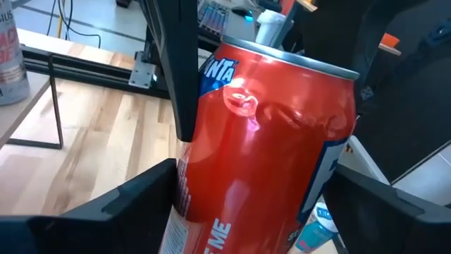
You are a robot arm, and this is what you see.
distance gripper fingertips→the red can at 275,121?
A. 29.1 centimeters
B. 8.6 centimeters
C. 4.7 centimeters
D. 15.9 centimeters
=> C
